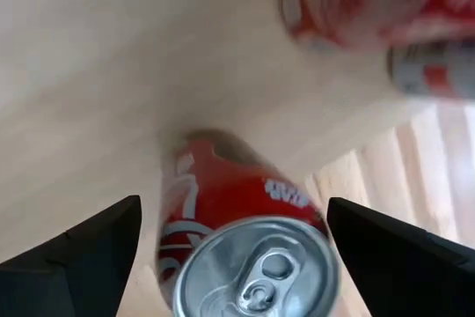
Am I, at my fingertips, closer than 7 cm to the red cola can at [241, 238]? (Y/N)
Y
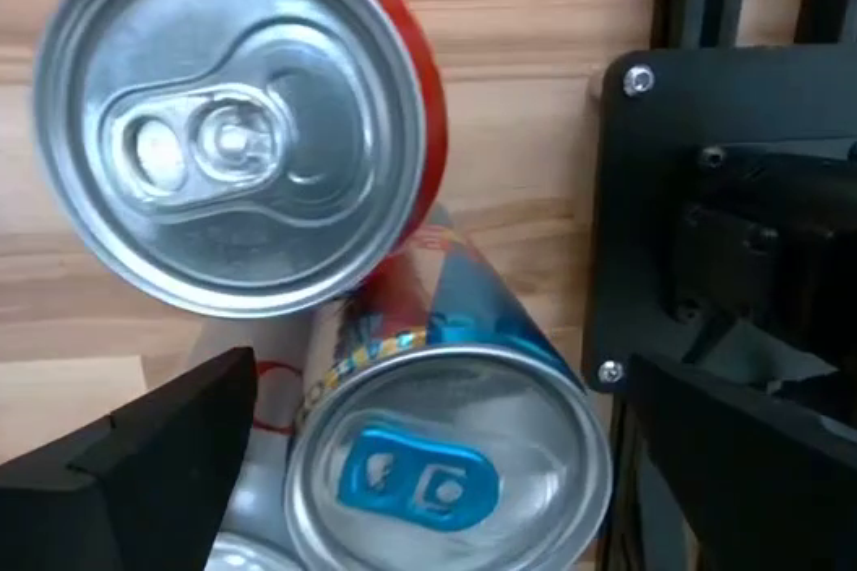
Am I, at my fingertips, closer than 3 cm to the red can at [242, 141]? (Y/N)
N
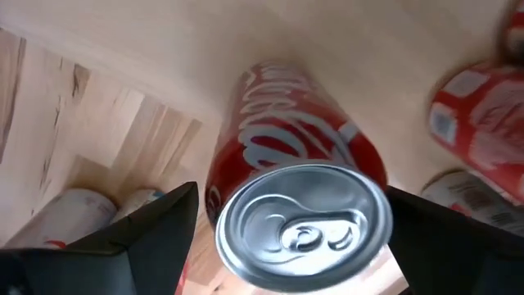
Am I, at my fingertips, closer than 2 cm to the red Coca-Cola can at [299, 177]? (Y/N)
N
